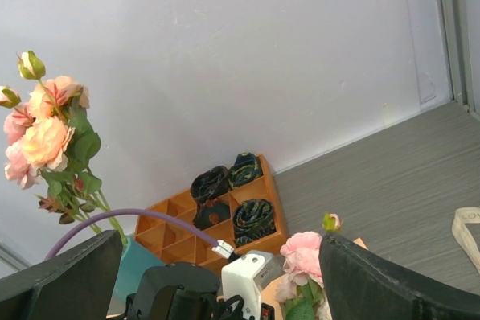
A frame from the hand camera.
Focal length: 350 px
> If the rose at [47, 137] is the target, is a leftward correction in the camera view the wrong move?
no
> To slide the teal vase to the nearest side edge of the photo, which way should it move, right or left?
left
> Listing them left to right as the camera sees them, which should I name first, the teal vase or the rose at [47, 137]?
the rose
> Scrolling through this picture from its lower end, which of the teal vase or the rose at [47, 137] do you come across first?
the teal vase
